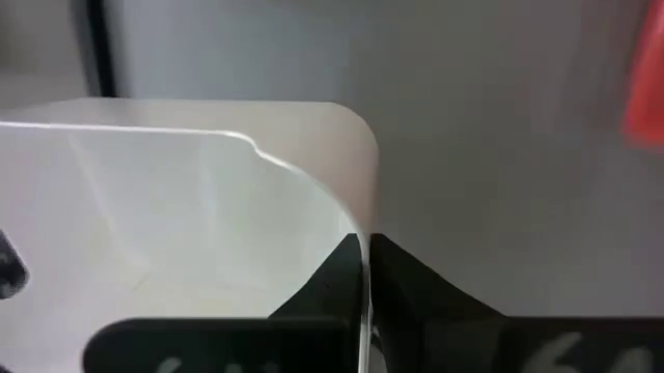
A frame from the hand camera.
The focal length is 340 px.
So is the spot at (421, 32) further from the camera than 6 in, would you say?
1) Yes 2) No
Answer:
1)
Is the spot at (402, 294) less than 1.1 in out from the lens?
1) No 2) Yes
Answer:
1)
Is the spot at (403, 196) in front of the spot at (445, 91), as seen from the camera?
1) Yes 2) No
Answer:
2)
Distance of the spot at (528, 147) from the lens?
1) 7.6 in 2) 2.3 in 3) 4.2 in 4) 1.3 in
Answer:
1)
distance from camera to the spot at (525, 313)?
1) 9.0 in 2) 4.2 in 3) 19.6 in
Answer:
1)
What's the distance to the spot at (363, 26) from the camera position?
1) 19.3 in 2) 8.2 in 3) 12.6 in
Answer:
2)
